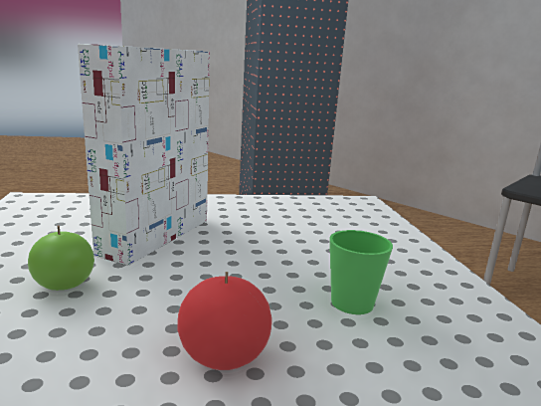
### Tell which is farther away: the surface at 474,244 or the cup at 357,269.
The surface at 474,244.

### Tell me by how much the box at 144,145 is farther from the camera than the surface at 68,284.
75 mm.

### Calculate the distance from the box at 144,145 to the cup at 357,269.
296 mm.

### Okay, the surface at 174,203 versus the surface at 126,168: which one's closer to the camera?
The surface at 126,168.

